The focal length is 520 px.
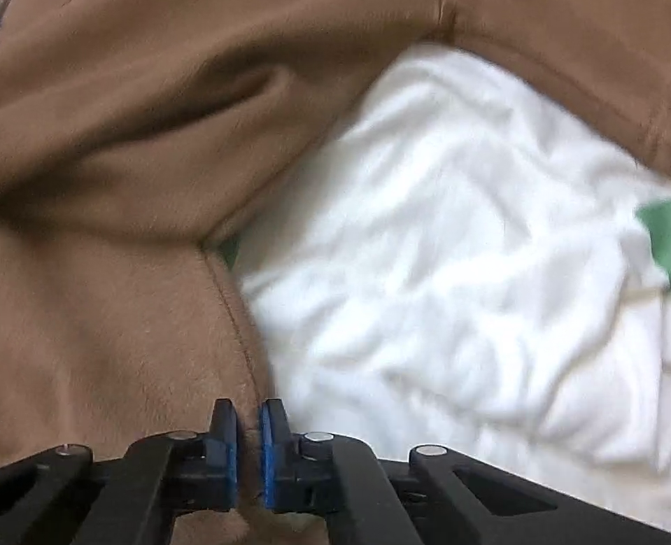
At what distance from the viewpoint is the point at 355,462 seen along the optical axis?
8.8 cm

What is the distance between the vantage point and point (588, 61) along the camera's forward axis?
0.607 ft

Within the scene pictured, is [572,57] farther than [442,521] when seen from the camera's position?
Yes

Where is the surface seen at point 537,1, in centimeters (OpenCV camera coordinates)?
(9.2, -11.6, 19.3)

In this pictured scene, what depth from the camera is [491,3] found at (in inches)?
7.68

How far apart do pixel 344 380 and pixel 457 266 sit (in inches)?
2.13

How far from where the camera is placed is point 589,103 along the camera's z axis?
0.602 feet

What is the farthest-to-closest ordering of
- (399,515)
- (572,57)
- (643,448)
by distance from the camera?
(572,57) > (643,448) > (399,515)

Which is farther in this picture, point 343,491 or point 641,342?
point 641,342

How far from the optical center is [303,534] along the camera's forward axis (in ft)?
0.440

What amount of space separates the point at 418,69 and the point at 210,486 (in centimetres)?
17.1

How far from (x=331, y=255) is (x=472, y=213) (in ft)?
0.173

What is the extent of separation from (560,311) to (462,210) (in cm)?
4.9

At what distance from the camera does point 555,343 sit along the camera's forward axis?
0.163 meters

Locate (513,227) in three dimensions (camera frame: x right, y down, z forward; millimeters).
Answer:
(64, -16, 177)

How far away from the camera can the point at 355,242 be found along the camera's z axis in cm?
18.3

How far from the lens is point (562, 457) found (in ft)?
0.525

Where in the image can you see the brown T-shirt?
(131, 110)
